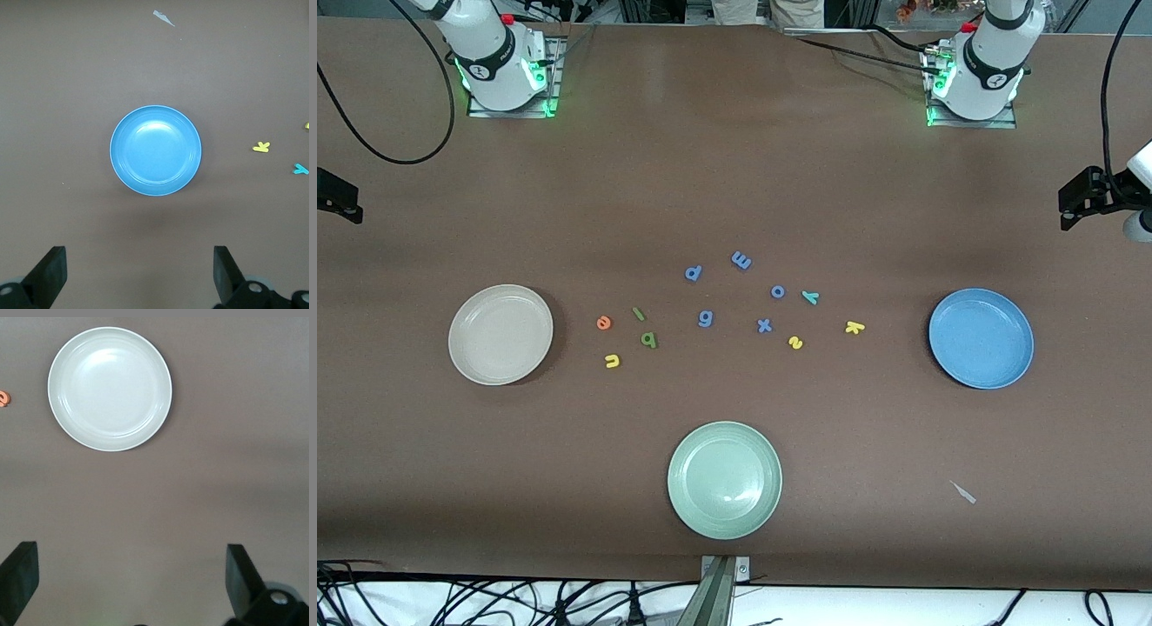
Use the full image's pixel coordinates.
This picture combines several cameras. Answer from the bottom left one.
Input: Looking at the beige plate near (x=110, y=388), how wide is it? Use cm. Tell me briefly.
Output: Roughly 20.1 cm.
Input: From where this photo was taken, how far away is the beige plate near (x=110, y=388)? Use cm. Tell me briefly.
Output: About 53.2 cm from the camera.
